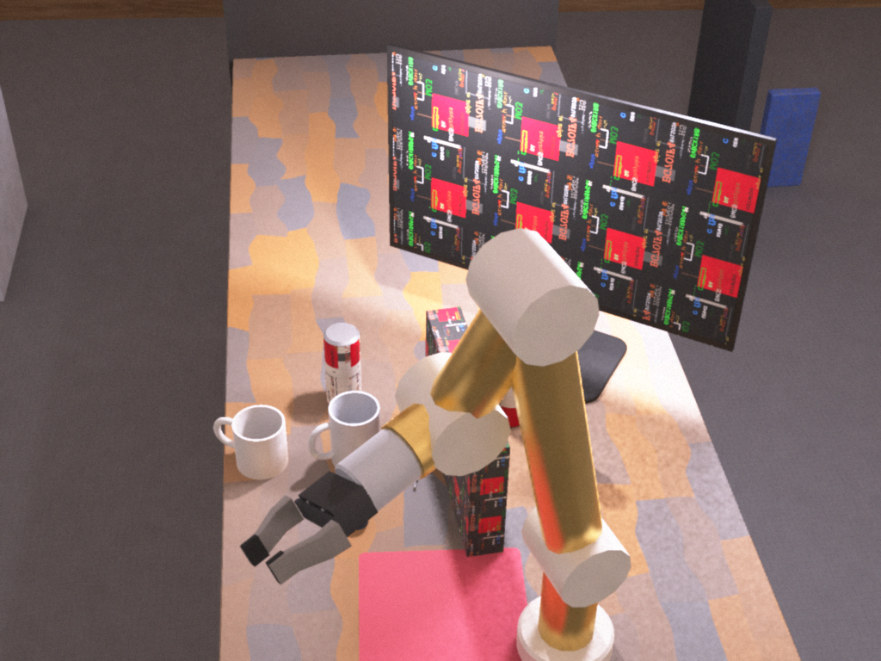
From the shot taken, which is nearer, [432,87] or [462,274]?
[432,87]

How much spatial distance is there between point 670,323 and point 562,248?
194 mm

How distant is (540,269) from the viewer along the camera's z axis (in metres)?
1.151

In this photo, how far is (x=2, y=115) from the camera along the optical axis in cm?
350.8

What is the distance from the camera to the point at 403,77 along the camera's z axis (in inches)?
72.41

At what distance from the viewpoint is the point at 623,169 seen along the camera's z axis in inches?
69.08

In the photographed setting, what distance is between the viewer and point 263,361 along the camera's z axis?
2.001m

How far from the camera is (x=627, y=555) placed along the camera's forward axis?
1.430 m

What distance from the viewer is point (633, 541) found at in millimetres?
1717

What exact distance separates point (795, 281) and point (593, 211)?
186.5 cm

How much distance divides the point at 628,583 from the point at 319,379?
0.590 m

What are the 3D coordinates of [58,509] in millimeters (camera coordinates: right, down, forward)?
(-852, 398, 2817)

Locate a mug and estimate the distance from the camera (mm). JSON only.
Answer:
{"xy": [260, 452], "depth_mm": 1765}

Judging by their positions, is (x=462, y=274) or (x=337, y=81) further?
(x=337, y=81)

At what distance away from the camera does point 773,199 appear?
151.40 inches

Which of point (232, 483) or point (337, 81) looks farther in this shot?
point (337, 81)

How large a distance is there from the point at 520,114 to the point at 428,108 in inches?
5.85

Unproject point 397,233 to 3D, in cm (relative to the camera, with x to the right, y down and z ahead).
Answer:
(-6.8, -15.5, 201.9)
